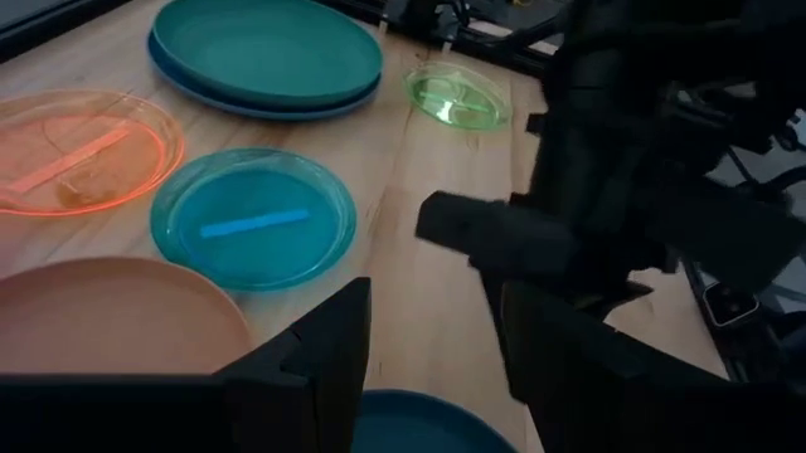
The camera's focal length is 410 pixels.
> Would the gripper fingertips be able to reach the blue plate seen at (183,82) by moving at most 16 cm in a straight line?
Nope.
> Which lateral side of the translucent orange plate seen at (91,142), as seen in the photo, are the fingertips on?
right
